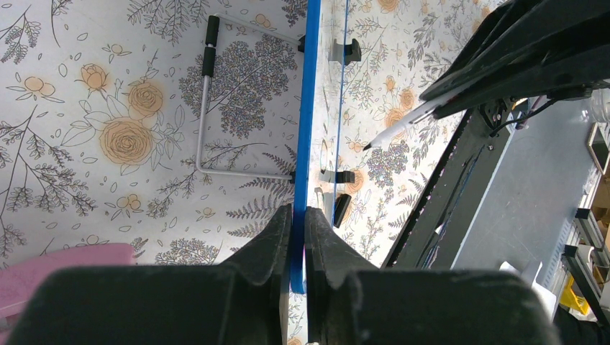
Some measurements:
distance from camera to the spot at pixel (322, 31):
14.9 centimeters
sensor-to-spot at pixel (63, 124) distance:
23.7 centimeters
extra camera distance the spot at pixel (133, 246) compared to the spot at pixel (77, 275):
23.3 centimeters
